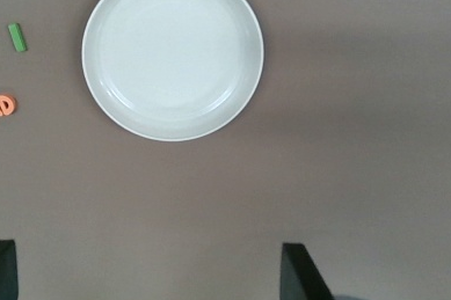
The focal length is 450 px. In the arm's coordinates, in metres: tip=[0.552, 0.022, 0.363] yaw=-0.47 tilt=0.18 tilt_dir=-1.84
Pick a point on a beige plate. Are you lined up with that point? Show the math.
Beige plate: pixel (173, 52)
Going straight down, the gripper lands at: (157, 49)
Gap right in the image: about 0.017 m
Gap up in the image: about -0.003 m
Image right, in the arm's axes = (cos(yaw), sin(yaw)) = (cos(-0.47), sin(-0.47)) = (0.892, -0.453)
Image up, in the arm's axes = (-sin(yaw), cos(yaw)) = (0.453, 0.892)
Move = gap right * image right + gap up * image up = 0.017 * (0.892, -0.453) + (-0.003) * (0.453, 0.892) = (0.014, -0.010) m
Target = tip + move = (0.552, 0.022) + (0.014, -0.010) = (0.566, 0.012) m
Distance to move = sqrt(0.014^2 + (-0.010)^2) = 0.017 m
Lined up (within 0.02 m)? 0.017 < 0.02, so yes
